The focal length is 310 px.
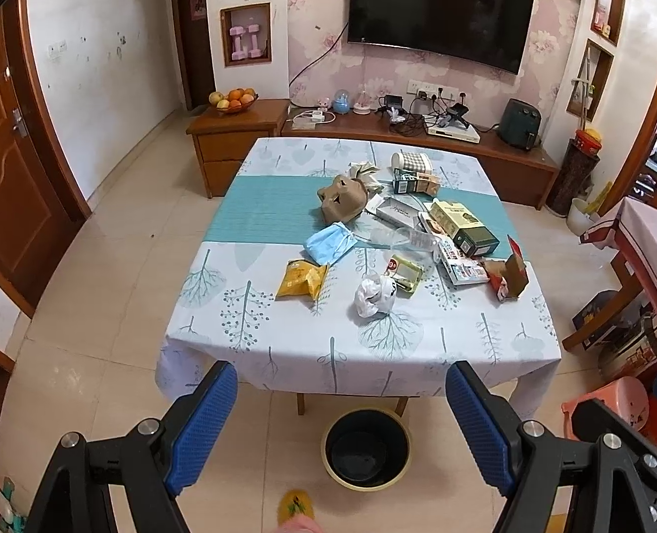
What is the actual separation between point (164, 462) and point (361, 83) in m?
2.005

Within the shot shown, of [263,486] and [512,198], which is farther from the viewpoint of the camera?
[512,198]

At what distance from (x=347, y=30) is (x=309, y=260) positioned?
63.54 inches

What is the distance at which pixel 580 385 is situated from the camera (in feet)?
3.155

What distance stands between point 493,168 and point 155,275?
1974 mm

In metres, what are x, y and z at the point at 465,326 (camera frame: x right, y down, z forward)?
(0.217, 0.093, 0.444)

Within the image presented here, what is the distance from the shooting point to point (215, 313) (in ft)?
1.491

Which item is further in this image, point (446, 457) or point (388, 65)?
point (388, 65)

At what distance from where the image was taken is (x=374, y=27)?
132.4 cm

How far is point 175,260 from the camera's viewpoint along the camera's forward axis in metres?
1.413

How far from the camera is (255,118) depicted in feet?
4.606

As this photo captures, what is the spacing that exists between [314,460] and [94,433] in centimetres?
89.4

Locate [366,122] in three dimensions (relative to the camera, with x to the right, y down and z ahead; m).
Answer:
(0.216, -0.842, 1.645)

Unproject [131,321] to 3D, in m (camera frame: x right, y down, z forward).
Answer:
(-0.899, 0.233, 1.168)

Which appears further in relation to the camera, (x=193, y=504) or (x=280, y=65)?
(x=280, y=65)

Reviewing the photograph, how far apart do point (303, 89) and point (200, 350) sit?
1782 millimetres

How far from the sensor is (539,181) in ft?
5.352

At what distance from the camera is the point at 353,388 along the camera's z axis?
19.21 inches

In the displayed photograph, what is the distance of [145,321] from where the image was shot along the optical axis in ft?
3.850

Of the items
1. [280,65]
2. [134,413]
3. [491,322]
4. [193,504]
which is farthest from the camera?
[280,65]

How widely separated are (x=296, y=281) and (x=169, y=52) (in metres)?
3.367

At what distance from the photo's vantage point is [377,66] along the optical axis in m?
1.561

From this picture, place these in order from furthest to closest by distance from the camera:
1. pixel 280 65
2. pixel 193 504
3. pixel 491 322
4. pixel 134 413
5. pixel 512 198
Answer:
1. pixel 512 198
2. pixel 280 65
3. pixel 134 413
4. pixel 193 504
5. pixel 491 322
